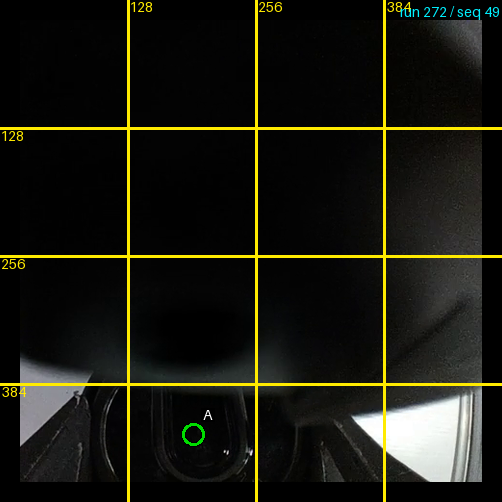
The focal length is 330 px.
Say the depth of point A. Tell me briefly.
Maybe 92 mm.
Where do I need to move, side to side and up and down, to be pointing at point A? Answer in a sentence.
You'd go 3 mm left and 6 mm down.
